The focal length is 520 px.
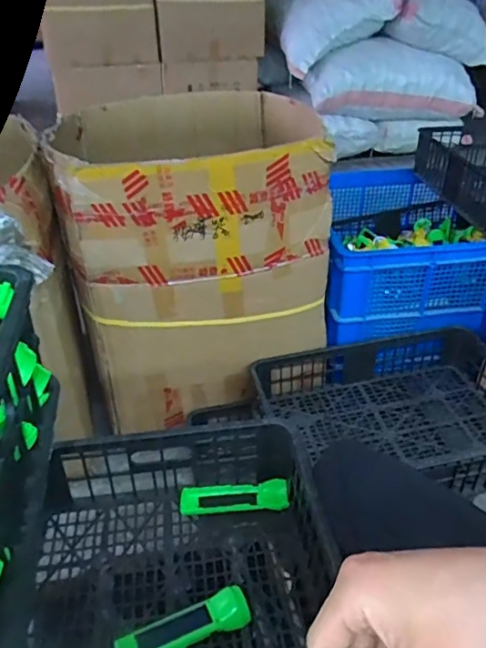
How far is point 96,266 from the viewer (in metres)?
1.11

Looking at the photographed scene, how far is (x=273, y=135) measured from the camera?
1.53m

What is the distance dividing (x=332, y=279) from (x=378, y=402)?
0.36 m

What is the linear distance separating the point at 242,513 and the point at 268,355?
57.9cm

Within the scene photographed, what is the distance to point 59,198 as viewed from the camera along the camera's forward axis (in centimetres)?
117.2

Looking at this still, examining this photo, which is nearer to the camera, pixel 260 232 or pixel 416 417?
pixel 260 232

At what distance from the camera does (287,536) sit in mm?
769

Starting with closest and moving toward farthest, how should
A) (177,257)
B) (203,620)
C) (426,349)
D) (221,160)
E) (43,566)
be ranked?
(203,620)
(43,566)
(221,160)
(177,257)
(426,349)

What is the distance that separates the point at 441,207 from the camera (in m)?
1.82

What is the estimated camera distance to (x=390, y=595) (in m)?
0.24

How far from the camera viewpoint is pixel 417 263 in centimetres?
129.1

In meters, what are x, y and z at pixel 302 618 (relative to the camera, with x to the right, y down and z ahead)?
(0.078, 0.386, 0.676)

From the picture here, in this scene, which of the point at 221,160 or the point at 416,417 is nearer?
the point at 221,160

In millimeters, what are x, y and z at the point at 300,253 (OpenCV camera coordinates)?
(135, -164, 1202)

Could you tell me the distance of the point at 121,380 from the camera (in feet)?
4.41

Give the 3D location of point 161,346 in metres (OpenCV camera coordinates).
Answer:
(-0.198, 0.054, 1.256)

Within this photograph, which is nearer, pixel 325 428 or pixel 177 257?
pixel 177 257

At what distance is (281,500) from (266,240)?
560mm

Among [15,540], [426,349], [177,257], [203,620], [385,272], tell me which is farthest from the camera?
[426,349]

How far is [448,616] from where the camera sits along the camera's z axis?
22.9cm

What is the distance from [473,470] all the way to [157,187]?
884mm

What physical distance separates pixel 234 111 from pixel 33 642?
4.594ft

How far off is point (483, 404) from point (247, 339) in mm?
661
